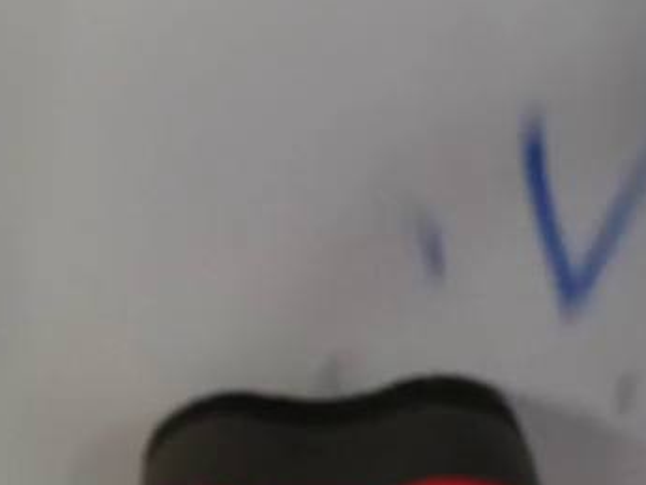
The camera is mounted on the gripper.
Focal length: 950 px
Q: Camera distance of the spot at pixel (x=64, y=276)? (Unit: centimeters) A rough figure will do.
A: about 9 cm
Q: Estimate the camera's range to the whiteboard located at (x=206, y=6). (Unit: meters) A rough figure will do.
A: about 0.08 m
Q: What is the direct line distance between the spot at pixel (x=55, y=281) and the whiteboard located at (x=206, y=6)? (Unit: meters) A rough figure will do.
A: about 0.03 m
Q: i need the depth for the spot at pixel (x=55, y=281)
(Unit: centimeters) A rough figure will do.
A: about 9 cm
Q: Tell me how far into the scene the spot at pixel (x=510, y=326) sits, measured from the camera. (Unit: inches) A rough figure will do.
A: about 4 in
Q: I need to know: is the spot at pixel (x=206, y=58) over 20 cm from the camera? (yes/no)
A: no
